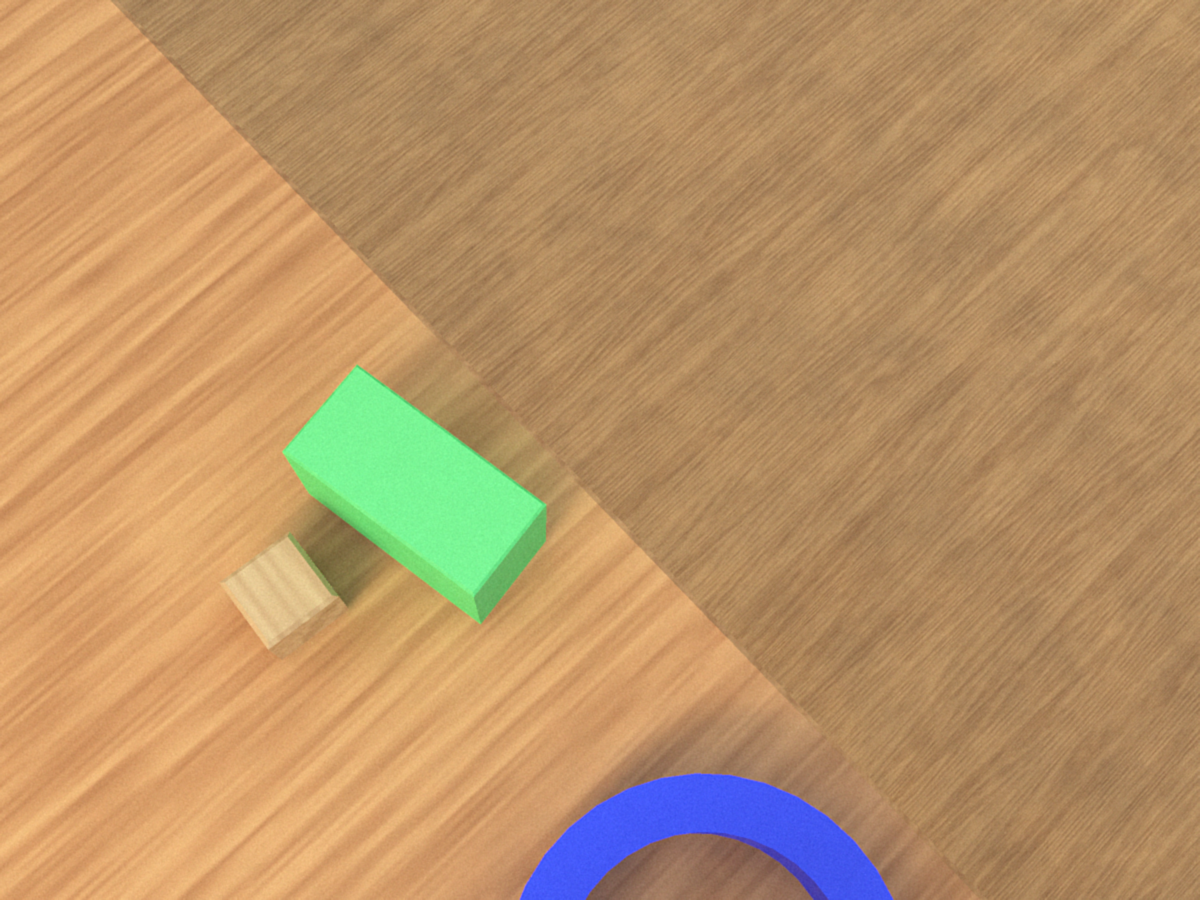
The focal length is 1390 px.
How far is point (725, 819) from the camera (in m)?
0.364
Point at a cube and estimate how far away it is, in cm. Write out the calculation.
Pixel: (284, 596)
Edge pixels: (254, 557), (313, 635)
Apparent size = sqrt((313 - 254)**2 + (635 - 557)**2) = 98 px
Real size ~ 2.7 cm
Distance = focal length * real size / apparent size = 1390 * 2.7 / 98 = 38.3 cm
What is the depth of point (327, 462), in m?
0.364
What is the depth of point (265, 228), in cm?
43.1
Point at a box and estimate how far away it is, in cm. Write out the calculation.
Pixel: (418, 493)
Edge pixels: (315, 413), (522, 570)
Apparent size = sqrt((522 - 315)**2 + (570 - 413)**2) = 260 px
Real size ~ 7.2 cm
Distance = focal length * real size / apparent size = 1390 * 7.2 / 260 = 38.5 cm
